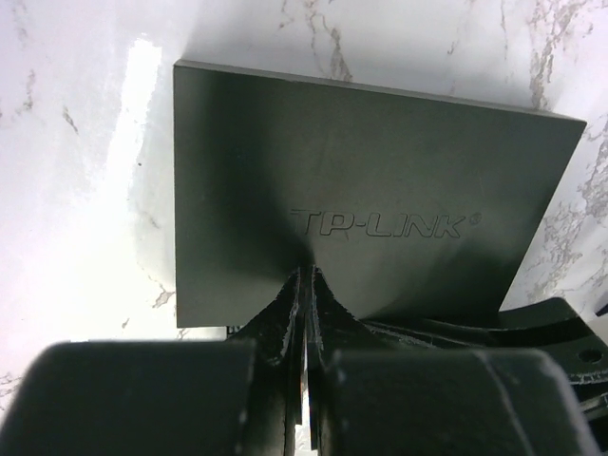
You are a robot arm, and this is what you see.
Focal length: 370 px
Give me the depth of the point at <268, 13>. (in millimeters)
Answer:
Estimated at 128 mm.
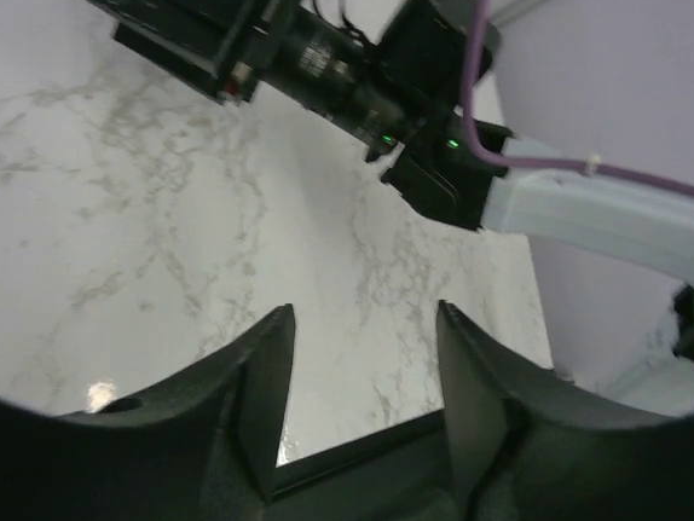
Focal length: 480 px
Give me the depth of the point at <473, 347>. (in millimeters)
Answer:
Estimated at 107 mm.
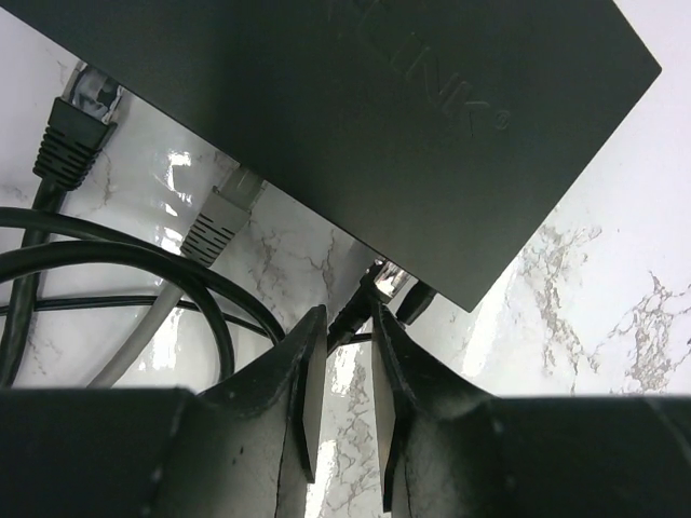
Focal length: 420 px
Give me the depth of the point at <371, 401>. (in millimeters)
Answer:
Estimated at 183 mm.
